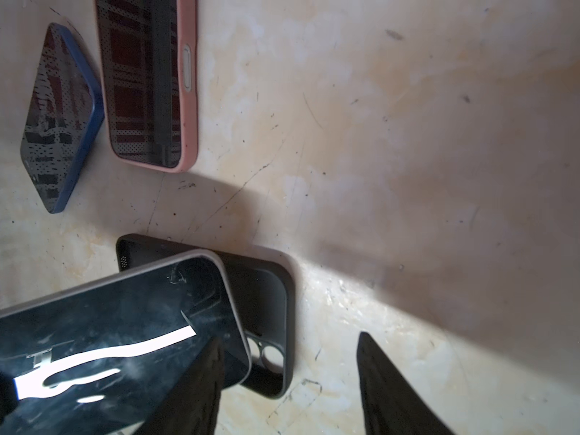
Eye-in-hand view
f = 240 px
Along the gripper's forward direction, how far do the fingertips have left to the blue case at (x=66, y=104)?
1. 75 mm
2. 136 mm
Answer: 2. 136 mm
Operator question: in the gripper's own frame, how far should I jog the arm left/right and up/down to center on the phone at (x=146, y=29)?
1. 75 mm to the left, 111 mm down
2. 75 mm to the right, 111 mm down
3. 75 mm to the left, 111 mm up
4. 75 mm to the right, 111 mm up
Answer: 3. 75 mm to the left, 111 mm up
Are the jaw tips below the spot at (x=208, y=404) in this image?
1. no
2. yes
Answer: 1. no
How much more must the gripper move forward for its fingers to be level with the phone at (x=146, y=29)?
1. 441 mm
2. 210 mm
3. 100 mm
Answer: 3. 100 mm
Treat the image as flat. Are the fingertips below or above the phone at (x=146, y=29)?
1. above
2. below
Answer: 2. below
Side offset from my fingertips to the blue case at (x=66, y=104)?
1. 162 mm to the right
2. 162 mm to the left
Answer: 2. 162 mm to the left
